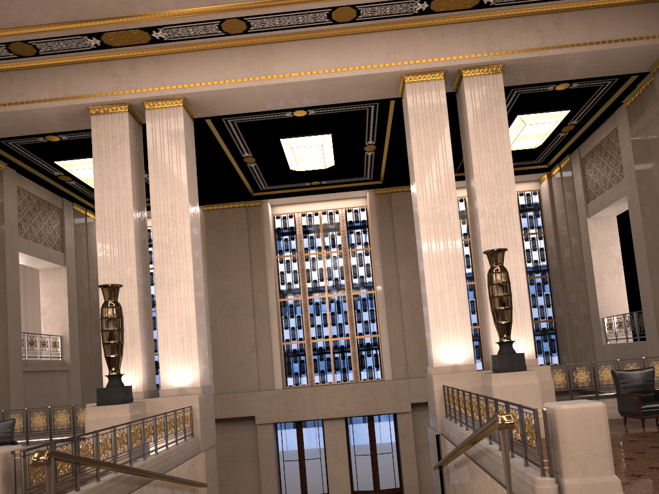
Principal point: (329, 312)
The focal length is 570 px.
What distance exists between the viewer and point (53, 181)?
14428mm

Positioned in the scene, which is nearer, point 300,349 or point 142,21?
point 142,21

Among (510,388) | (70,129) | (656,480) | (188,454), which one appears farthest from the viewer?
(70,129)

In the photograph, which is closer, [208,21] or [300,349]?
[208,21]

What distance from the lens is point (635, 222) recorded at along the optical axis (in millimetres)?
12175

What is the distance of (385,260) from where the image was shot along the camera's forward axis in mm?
16723

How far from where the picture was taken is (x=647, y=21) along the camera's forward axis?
32.5 ft

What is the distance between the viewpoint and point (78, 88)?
33.8ft

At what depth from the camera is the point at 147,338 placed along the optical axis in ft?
34.0

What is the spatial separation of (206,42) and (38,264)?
7759 millimetres

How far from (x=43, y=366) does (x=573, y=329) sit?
14.1 m

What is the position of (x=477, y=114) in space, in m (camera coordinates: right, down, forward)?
(2.63, -3.51, 10.08)

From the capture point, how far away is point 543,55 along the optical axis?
9.95 metres

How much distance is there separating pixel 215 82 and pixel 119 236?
3.26 m

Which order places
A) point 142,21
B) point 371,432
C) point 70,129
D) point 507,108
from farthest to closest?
point 371,432 → point 507,108 → point 70,129 → point 142,21

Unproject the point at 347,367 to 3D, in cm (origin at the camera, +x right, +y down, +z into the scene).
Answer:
(55, 168, 1711)

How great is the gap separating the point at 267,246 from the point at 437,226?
26.2 ft

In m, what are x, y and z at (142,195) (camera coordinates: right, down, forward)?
(-3.55, -2.22, 10.78)

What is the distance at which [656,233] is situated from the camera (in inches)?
448

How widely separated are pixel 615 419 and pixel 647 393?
0.94 metres

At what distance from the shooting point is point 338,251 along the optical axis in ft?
57.1

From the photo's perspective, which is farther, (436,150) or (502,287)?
(436,150)

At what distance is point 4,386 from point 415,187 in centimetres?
942
